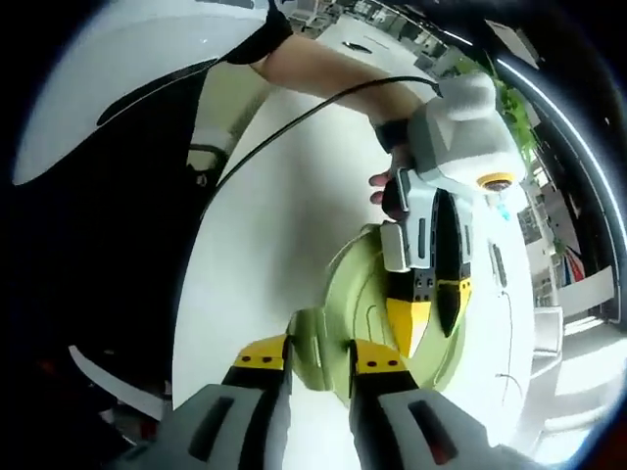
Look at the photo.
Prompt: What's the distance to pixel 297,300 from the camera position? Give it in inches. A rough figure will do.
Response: 7

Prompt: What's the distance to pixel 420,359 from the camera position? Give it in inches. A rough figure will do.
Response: 6

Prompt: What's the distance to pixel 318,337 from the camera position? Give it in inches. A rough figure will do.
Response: 4

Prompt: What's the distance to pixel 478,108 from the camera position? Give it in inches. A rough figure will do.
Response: 3

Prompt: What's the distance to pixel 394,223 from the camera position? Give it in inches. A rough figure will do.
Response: 5

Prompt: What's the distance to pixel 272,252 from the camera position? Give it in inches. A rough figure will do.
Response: 8

